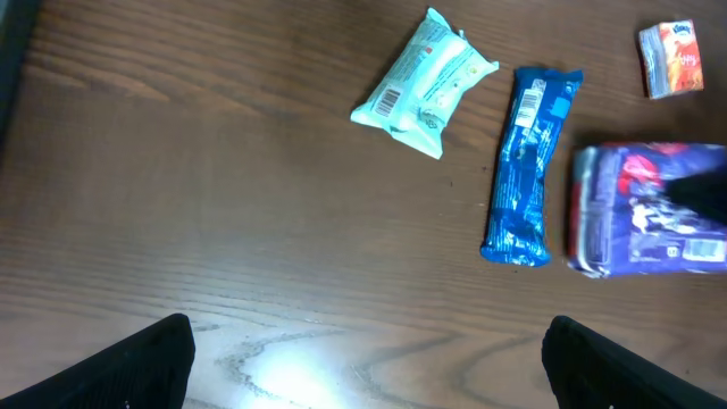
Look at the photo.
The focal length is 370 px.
Please say if the purple package located at (637,234) is on the left or right of the tool. Right.
Along the approach direction, how far must the gripper still advance to reach the purple package located at (637,234)? 21.7 centimeters.
Is the robot's tool lined up with the barcode located at (387,102), allowing 4 centimeters of error? Yes.
Question for the scene: gripper goes 10 centimeters ahead in its facing direction — is the barcode located at (387,102) still beyond it? Yes.
Gripper frame: the teal packet located at (440,67)'s up/down offset from the tool axis? Up: 3.9 centimeters.
In this image, how far are the gripper's fingertips from the blue packet located at (546,86)? 33.2 centimeters.
